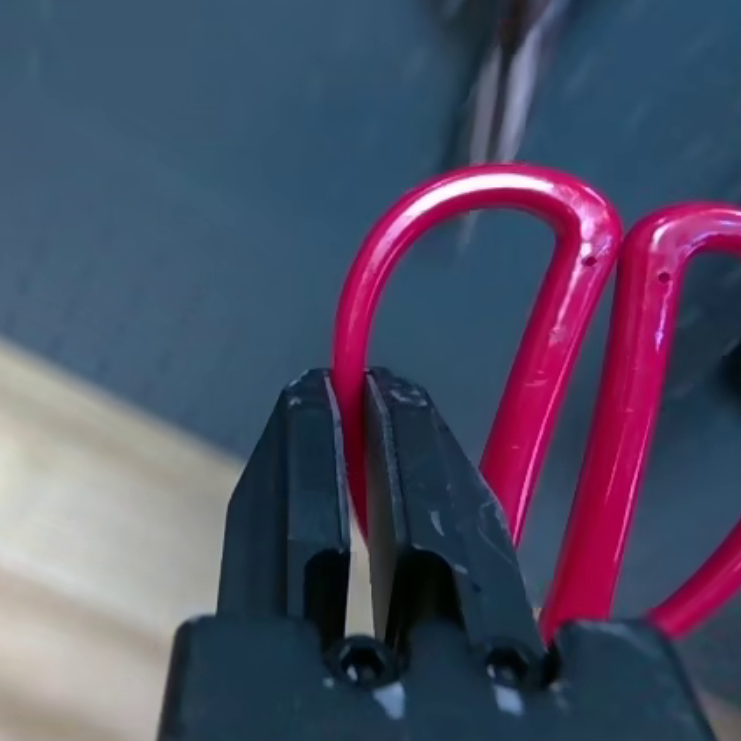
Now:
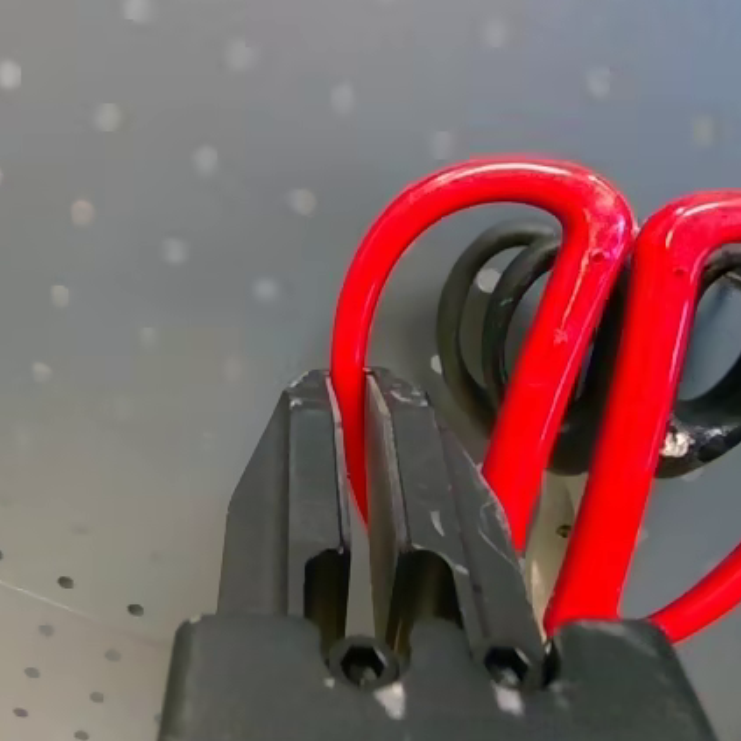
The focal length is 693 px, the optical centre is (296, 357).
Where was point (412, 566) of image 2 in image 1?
on the gripper
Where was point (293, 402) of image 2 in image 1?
on the gripper
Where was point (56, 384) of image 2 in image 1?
out of view
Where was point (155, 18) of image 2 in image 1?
out of view
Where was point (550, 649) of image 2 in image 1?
on the gripper
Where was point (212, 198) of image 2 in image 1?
out of view
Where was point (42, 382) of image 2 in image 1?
out of view
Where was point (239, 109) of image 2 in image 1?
out of view
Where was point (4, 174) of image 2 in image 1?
out of view
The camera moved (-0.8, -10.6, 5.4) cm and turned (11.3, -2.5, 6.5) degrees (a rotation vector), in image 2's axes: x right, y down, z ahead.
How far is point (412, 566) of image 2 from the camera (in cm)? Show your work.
Same point in image 1: it moves with the camera, so can't triangulate
Estimated depth ≈ 7.2 cm
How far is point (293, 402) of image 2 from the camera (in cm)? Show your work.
Same point in image 1: it moves with the camera, so can't triangulate
Estimated depth ≈ 10.0 cm
